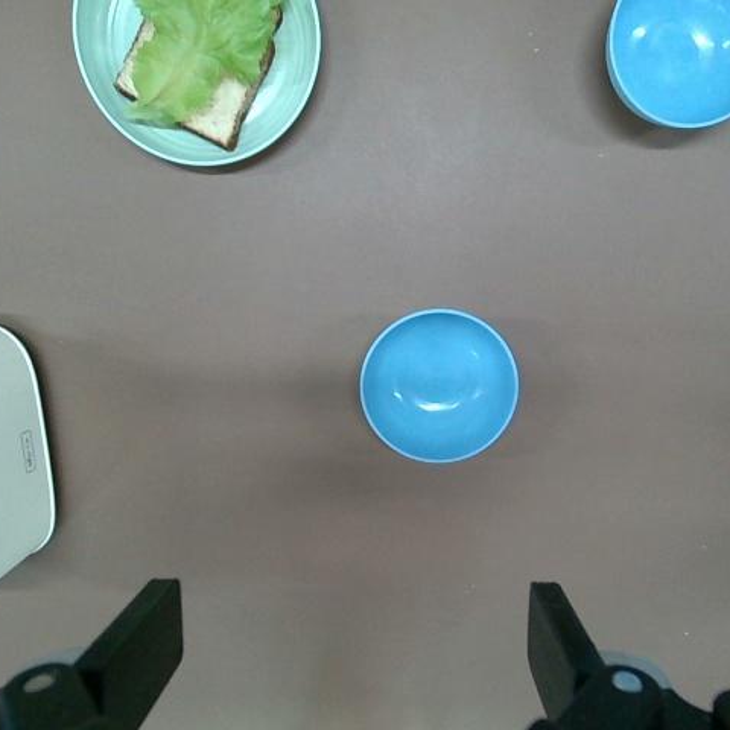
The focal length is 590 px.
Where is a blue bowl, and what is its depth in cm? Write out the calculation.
Location: (441, 385)
Edges: (359, 386), (519, 386)
Size in pixels = 519 - 359 = 160 px
True size ≈ 14.2 cm
Distance = focal length · true size / size in pixels = 590 · 14.2 / 160 = 52.4 cm
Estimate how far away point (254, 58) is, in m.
0.47
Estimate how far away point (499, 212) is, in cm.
52.4
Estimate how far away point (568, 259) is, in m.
0.53
